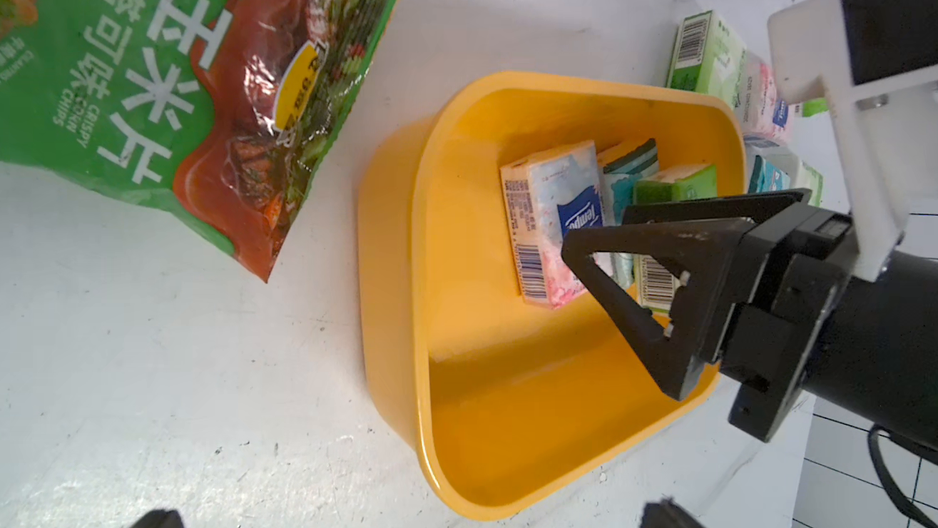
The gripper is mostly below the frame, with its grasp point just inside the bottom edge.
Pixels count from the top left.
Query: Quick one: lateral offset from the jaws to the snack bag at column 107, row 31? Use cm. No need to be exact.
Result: 7 cm left
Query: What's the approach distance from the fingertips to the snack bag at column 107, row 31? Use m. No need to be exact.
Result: roughly 0.07 m
